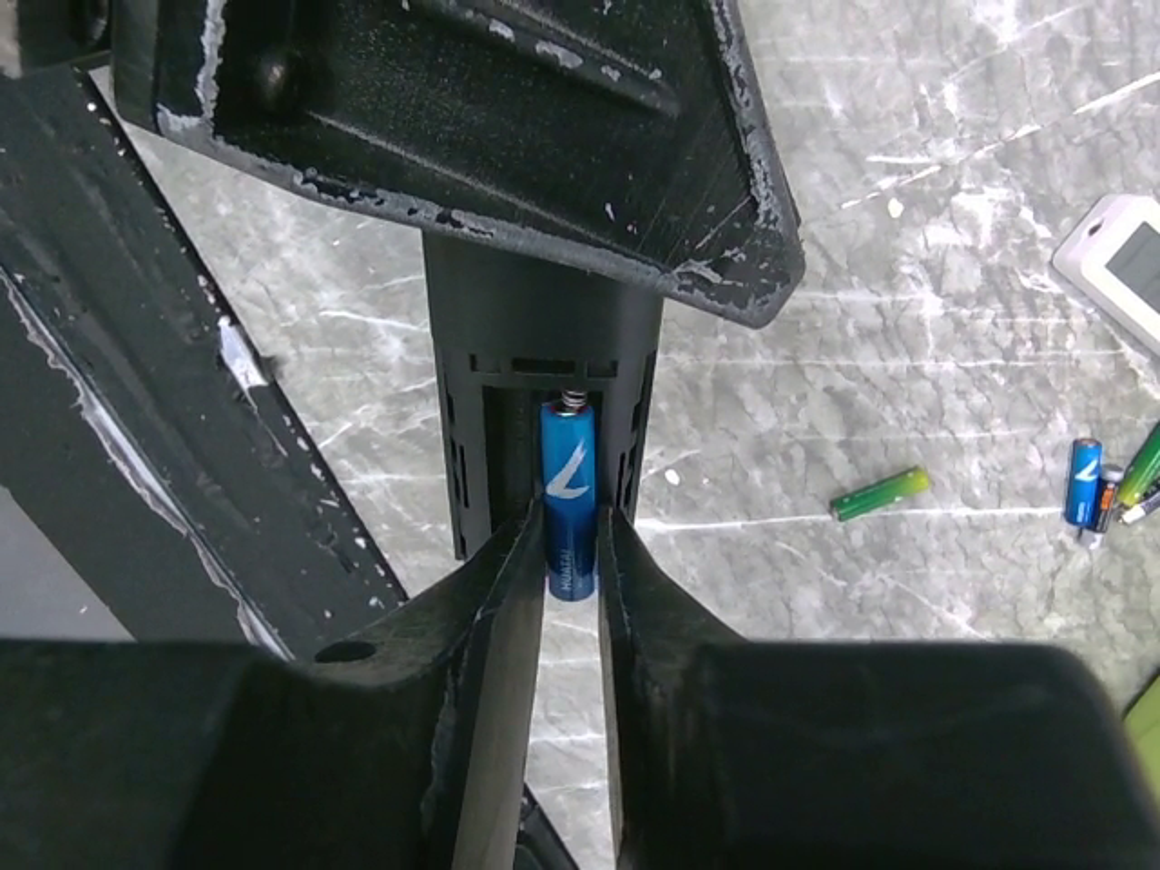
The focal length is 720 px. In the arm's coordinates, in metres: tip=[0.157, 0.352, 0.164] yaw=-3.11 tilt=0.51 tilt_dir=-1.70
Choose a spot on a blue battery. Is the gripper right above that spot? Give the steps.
Blue battery: pixel (566, 421)
Where the gripper would land: (567, 519)
Offset right in the picture ≈ 0.000 m
Offset up in the picture ≈ 0.026 m
Picture right, in the arm's axes = (cos(yaw), sin(yaw)) = (cos(-3.11), sin(-3.11)) = (-1.000, -0.032)
Picture up, in the arm's axes = (-sin(yaw), cos(yaw)) = (0.032, -1.000)
Move = offset right · picture right + offset up · picture up = 0.000 · (-1.000, -0.032) + 0.026 · (0.032, -1.000) = (0.001, -0.026) m
Target = tip + move = (0.157, 0.352) + (0.001, -0.026) = (0.158, 0.326) m
Length of the move = √(0.001² + (-0.026)²) = 0.026 m
Lined up (within 0.02 m)? 0.026 ≥ 0.02, so no
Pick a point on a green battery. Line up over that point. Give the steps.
Green battery: pixel (912, 481)
Where the gripper would land: (567, 519)
Offset right in the picture ≈ 0.162 m
Offset up in the picture ≈ -0.067 m (measured in the arm's xy plane; from this camera angle, the point appears above the landing spot)
Picture right, in the arm's axes = (cos(yaw), sin(yaw)) = (cos(-3.11), sin(-3.11)) = (-1.000, -0.032)
Picture up, in the arm's axes = (-sin(yaw), cos(yaw)) = (0.032, -1.000)
Move = offset right · picture right + offset up · picture up = 0.162 · (-1.000, -0.032) + (-0.067) · (0.032, -1.000) = (-0.164, 0.062) m
Target = tip + move = (0.157, 0.352) + (-0.164, 0.062) = (-0.007, 0.414) m
Length of the move = √((-0.164)² + 0.062²) = 0.175 m
Lined up before the move (within 0.02 m)? 0.175 ≥ 0.02, so no
